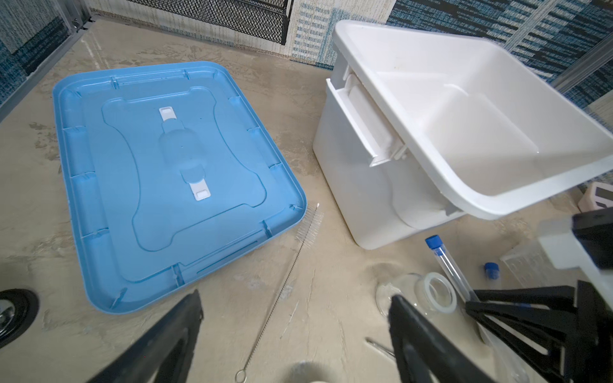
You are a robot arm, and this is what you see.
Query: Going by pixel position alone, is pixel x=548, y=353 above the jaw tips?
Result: no
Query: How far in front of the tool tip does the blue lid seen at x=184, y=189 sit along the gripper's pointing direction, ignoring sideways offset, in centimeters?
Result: 18.3 centimeters
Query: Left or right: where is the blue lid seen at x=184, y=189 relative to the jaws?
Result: left
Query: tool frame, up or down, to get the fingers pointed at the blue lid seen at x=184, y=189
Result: down
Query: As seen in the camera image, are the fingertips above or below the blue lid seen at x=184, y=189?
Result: below
